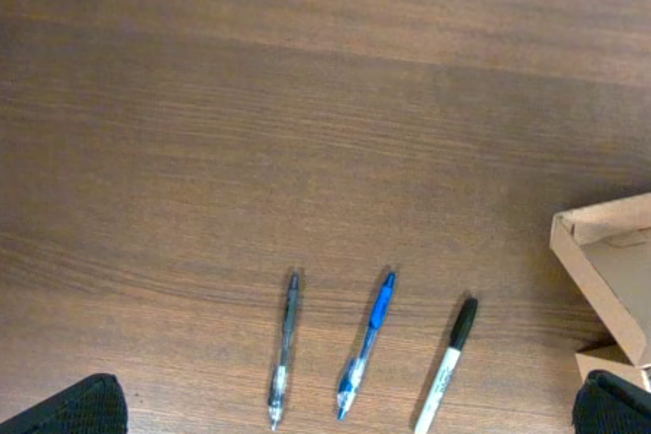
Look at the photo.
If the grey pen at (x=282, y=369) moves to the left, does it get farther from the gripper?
Yes.
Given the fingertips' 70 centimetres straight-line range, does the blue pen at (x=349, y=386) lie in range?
Yes.
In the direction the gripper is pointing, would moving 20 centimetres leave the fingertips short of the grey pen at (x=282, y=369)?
Yes.
